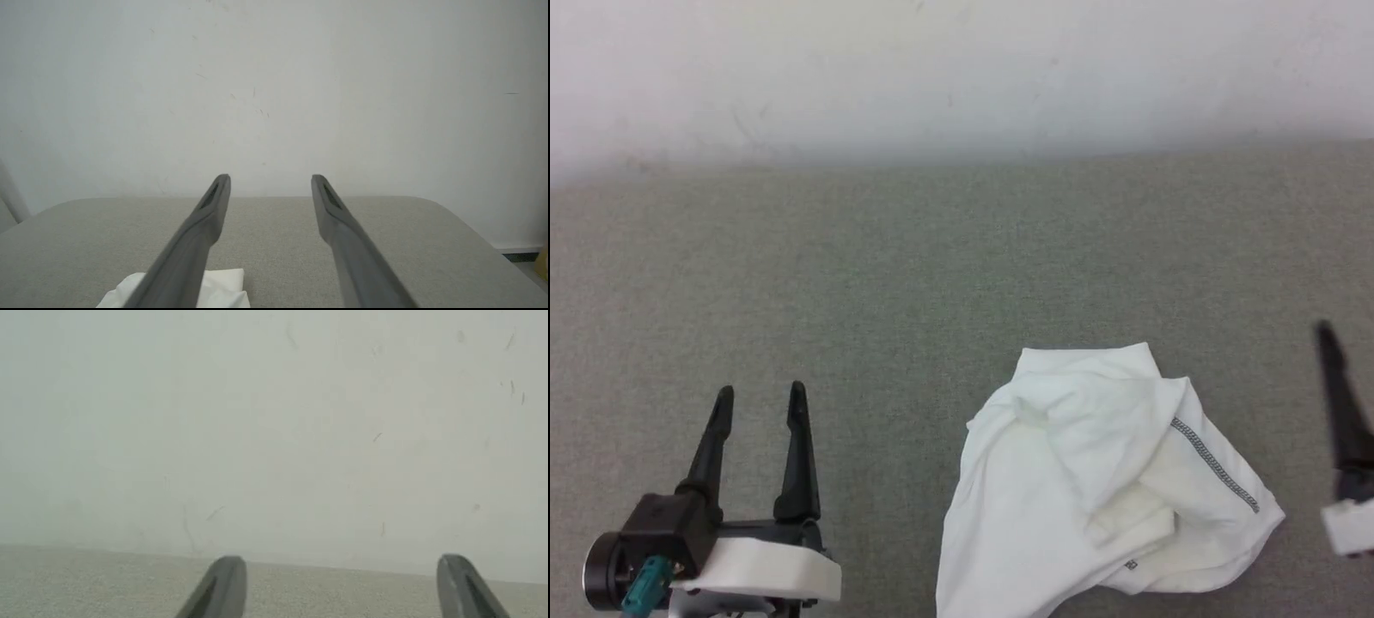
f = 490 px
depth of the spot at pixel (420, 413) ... 598mm
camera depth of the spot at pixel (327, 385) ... 596mm
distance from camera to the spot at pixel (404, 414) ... 600mm
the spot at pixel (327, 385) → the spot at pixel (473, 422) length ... 190mm
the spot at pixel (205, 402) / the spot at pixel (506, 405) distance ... 372mm
